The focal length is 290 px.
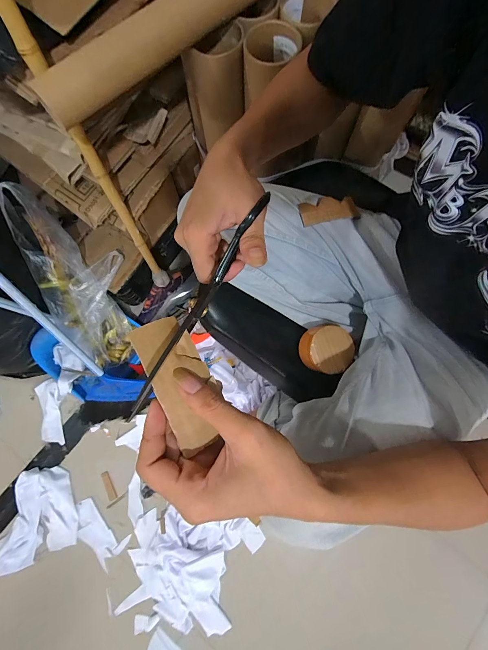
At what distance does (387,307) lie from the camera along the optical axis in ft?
1.419

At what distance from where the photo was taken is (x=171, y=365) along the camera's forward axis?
22.3cm

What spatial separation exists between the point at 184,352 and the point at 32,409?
94.7cm

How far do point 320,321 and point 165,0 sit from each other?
48.9 centimetres

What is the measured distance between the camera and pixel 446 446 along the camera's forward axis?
32.5 centimetres

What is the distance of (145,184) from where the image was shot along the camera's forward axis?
673mm

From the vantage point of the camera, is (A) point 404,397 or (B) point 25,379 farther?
(B) point 25,379

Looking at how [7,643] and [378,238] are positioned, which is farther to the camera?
[7,643]

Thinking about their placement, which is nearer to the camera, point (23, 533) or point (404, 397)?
point (404, 397)

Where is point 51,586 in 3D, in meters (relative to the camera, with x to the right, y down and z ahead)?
(-0.546, 0.742, 0.834)

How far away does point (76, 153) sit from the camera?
0.545 metres

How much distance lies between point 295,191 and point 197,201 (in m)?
0.264

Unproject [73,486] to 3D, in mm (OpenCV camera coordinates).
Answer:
(-491, 468, 850)

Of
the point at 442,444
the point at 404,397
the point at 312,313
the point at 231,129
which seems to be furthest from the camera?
the point at 312,313

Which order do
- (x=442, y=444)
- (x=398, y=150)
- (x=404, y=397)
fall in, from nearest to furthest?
(x=442, y=444), (x=404, y=397), (x=398, y=150)

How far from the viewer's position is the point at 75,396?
858 millimetres

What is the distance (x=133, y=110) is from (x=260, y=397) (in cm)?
74.8

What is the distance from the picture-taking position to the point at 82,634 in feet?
2.654

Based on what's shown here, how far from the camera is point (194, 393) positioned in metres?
0.211

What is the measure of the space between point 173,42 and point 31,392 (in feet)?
3.187

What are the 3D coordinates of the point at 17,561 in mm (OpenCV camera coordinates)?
(-616, 646, 801)

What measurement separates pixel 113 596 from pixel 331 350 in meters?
0.900

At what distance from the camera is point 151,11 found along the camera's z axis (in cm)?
36.5
